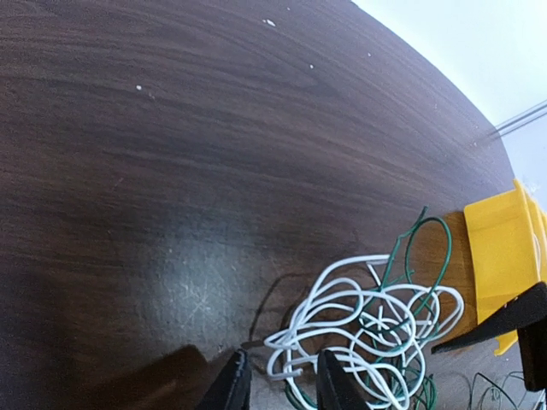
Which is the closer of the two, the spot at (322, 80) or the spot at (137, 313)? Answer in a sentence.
Between the spot at (322, 80) and the spot at (137, 313), the one more in the foreground is the spot at (137, 313).
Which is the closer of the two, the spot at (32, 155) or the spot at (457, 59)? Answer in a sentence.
Between the spot at (32, 155) and the spot at (457, 59), the one more in the foreground is the spot at (32, 155).
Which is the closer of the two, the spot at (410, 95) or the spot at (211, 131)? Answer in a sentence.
Between the spot at (410, 95) and the spot at (211, 131), the one more in the foreground is the spot at (211, 131).
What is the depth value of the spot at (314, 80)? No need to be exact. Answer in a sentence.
Along the camera's viewing axis, the spot at (314, 80) is 21cm out.
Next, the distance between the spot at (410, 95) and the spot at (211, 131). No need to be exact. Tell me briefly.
Straight-line distance, the spot at (410, 95) to the spot at (211, 131): 28cm.
